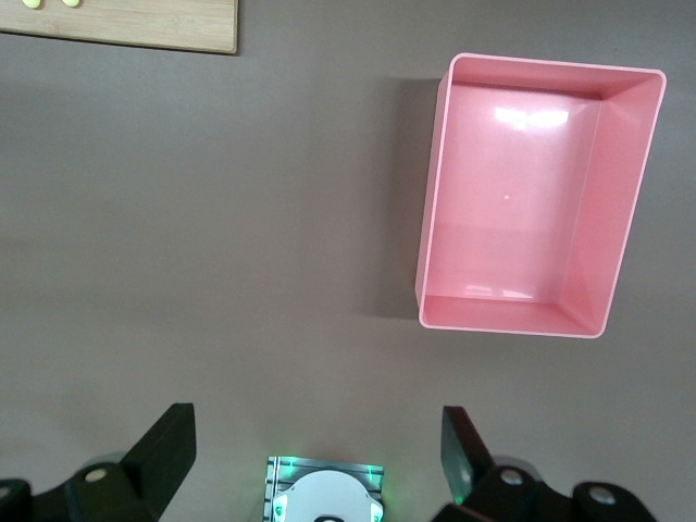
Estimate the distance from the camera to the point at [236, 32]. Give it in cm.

52.9

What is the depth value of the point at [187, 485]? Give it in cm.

71.1

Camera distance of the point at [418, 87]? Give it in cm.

55.2

